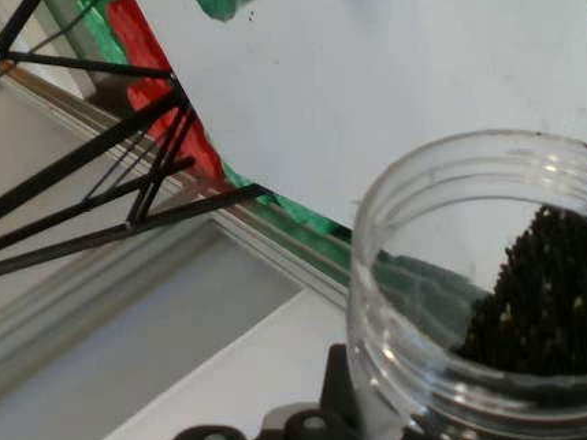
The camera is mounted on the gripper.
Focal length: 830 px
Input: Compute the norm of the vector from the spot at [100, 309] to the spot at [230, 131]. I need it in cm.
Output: ~44.7 centimetres
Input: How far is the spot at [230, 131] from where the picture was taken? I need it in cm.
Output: ~82.2 centimetres
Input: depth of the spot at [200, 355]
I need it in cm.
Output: ~100.4 centimetres
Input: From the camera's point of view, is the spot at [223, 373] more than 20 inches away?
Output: Yep
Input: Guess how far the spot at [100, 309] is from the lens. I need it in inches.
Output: ~45.6 inches
